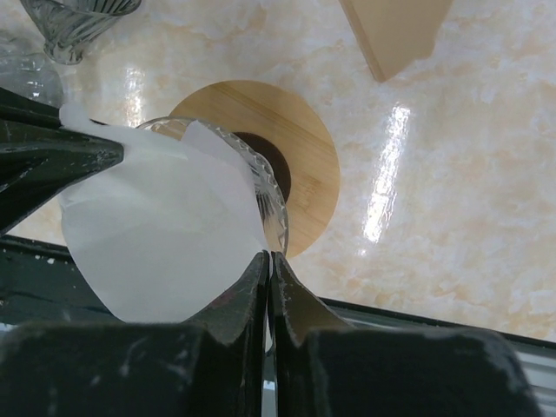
[request] Straight-line distance, gripper fingertips to the white paper filter (inches)? Round it.
[reply] 2 in.
